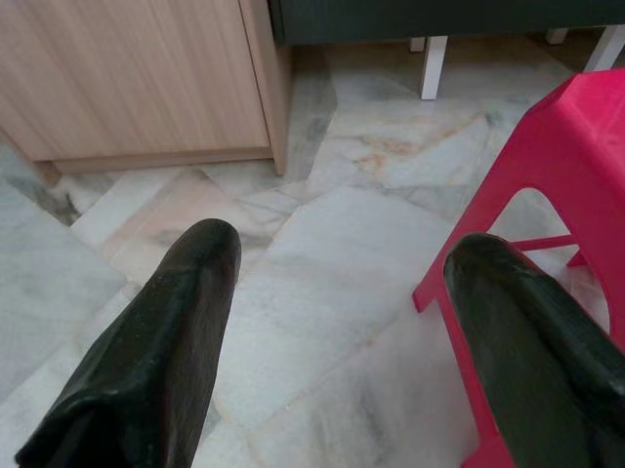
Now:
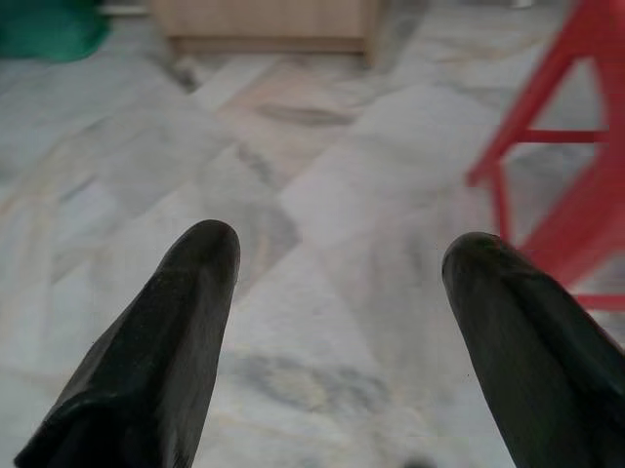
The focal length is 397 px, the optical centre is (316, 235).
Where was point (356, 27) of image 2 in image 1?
[260, 137]
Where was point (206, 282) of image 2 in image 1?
on the gripper
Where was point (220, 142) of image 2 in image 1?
[107, 287]
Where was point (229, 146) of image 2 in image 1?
[120, 291]
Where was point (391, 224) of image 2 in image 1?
[332, 373]
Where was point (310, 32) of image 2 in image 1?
[207, 146]
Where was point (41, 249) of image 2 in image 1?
out of view
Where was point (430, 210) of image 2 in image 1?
[376, 345]
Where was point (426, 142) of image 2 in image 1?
[358, 259]
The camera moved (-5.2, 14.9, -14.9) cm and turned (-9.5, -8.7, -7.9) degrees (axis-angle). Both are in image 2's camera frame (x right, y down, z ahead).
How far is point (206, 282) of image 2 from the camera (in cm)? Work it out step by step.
Match in image 1: it moves with the camera, so can't triangulate
Depth by eye ≈ 7.6 cm
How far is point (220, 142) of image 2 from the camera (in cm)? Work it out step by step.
Match in image 1: (107, 287)
Lens distortion: small
Corrected for the turn = (107, 287) rotated by (9.5, 8.7, 7.9) degrees = (179, 196)
Shift in y = 196 - 142 = 54 px
Pixels from centre = 196 - 235 = -39 px
Depth = (focal length * move down - pixels from centre * move ahead) / shift = (397 * 14.9 - (-39) * (-14.9)) / 54 = (5915.3 - 581.1) / 54 = 5334.2 / 54 = 98.8 cm
